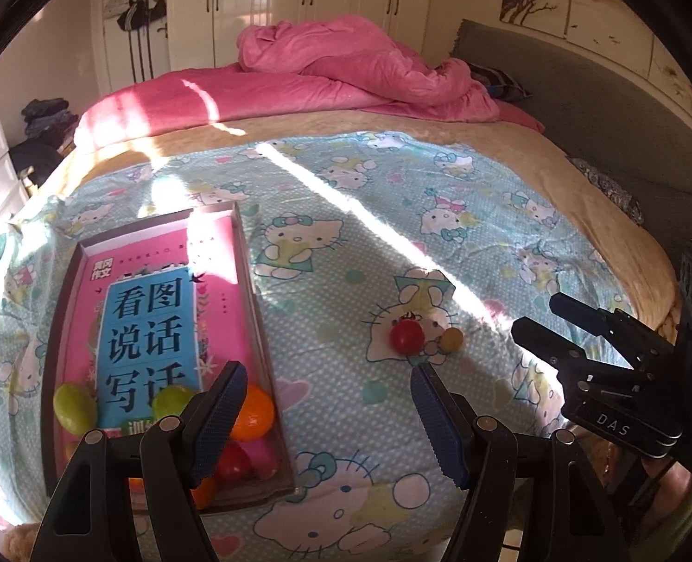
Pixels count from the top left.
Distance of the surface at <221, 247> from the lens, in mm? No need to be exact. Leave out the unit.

290

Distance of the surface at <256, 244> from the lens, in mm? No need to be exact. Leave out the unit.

312

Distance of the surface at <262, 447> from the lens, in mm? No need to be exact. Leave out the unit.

172

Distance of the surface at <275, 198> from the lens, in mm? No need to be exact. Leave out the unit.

376

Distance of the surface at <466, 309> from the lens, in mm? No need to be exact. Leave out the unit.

287

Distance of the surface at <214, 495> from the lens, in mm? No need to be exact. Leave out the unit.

131

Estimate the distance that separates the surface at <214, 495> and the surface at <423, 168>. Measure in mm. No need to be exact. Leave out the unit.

543

